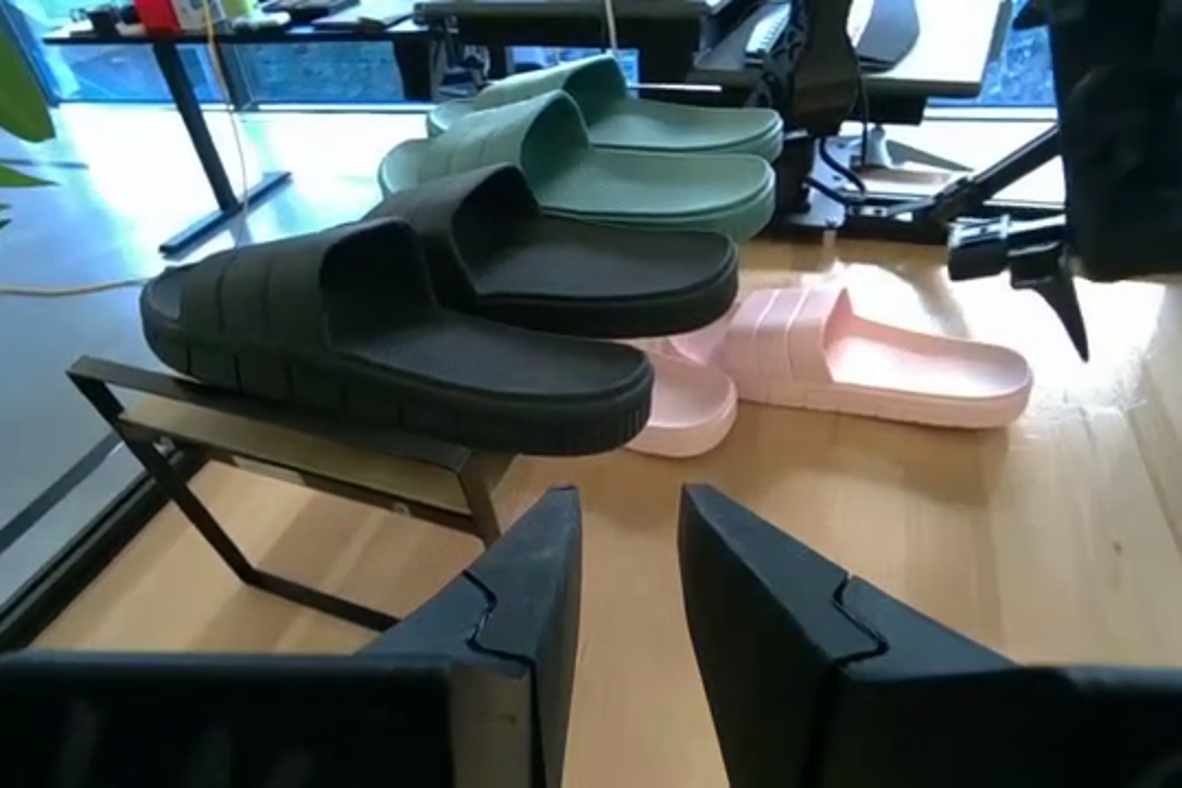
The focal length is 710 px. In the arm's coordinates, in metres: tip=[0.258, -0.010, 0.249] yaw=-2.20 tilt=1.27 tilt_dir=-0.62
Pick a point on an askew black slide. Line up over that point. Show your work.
Askew black slide: at (298, 320)
Going straight down, the gripper lands: below the image
Gap right in the image ≈ -0.108 m
Gap up in the image ≈ 0.157 m
Image right, in the arm's axes = (cos(yaw), sin(yaw)) = (cos(-2.20), sin(-2.20)) = (-0.589, -0.808)
Image up, in the arm's axes = (-sin(yaw), cos(yaw)) = (0.808, -0.589)
Move = gap right * image right + gap up * image up = -0.108 * (-0.589, -0.808) + 0.157 * (0.808, -0.589) = (0.190, -0.005) m
Target = tip + move = (0.258, -0.010) + (0.190, -0.005) = (0.448, -0.015) m
Length of the move = sqrt(0.190^2 + (-0.005)^2) = 0.190 m
Already lined up (within 0.02 m)? 0.190 >= 0.02, so no
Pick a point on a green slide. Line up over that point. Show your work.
Green slide: at (596, 184)
Going straight down, the gripper lands: below the image
Gap right in the image ≈ 0.015 m
Gap up in the image ≈ 0.353 m
Image right, in the arm's axes = (cos(yaw), sin(yaw)) = (cos(-2.20), sin(-2.20)) = (-0.589, -0.808)
Image up, in the arm's axes = (-sin(yaw), cos(yaw)) = (0.808, -0.589)
Move = gap right * image right + gap up * image up = 0.015 * (-0.589, -0.808) + 0.353 * (0.808, -0.589) = (0.276, -0.220) m
Target = tip + move = (0.258, -0.010) + (0.276, -0.220) = (0.534, -0.230) m
Length of the move = sqrt(0.276^2 + (-0.220)^2) = 0.353 m
Already lined up (within 0.02 m)? 0.353 >= 0.02, so no
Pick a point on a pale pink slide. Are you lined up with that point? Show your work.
Pale pink slide: at (692, 390)
Going straight down, the gripper lands: below the image
Gap right in the image ≈ 0.088 m
Gap up in the image ≈ 0.361 m
Image right, in the arm's axes = (cos(yaw), sin(yaw)) = (cos(-2.20), sin(-2.20)) = (-0.589, -0.808)
Image up, in the arm's axes = (-sin(yaw), cos(yaw)) = (0.808, -0.589)
Move = gap right * image right + gap up * image up = 0.088 * (-0.589, -0.808) + 0.361 * (0.808, -0.589) = (0.240, -0.284) m
Target = tip + move = (0.258, -0.010) + (0.240, -0.284) = (0.498, -0.294) m
Length of the move = sqrt(0.240^2 + (-0.284)^2) = 0.372 m
Lined up (within 0.02 m)? 0.372 >= 0.02, so no
